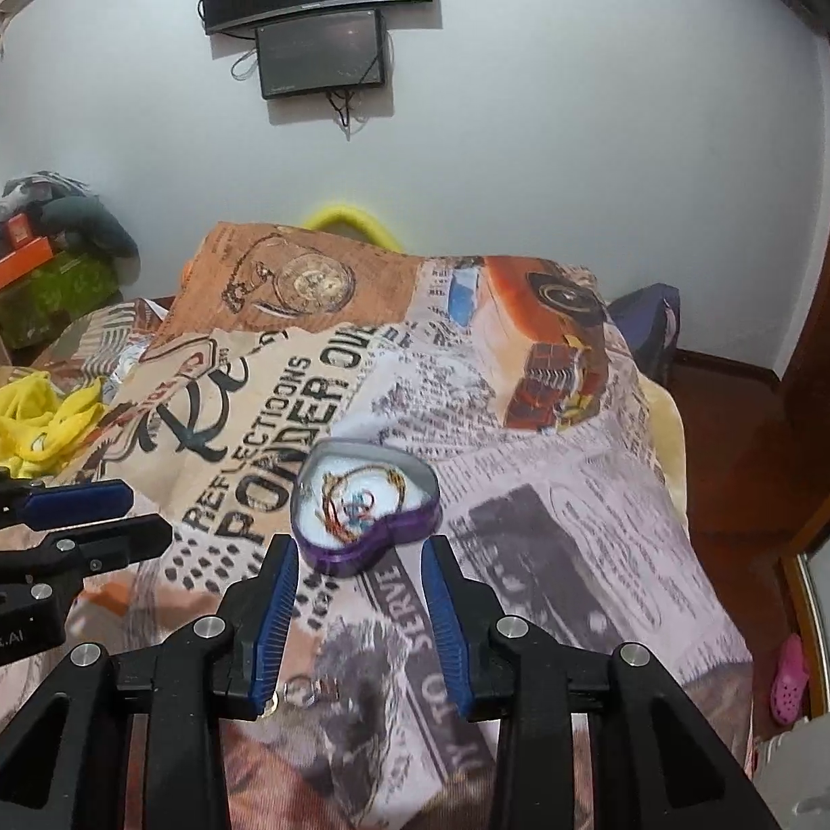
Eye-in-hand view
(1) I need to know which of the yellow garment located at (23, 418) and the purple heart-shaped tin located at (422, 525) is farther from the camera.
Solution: yellow garment
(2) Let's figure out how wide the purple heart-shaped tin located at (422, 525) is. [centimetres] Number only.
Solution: 10.0
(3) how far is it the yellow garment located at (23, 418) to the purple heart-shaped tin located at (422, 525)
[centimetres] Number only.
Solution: 66.2
